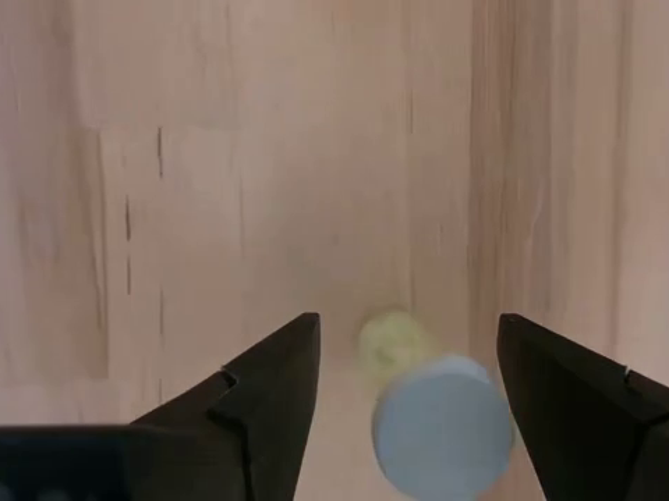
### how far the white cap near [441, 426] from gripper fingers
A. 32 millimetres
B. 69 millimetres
A. 32 millimetres

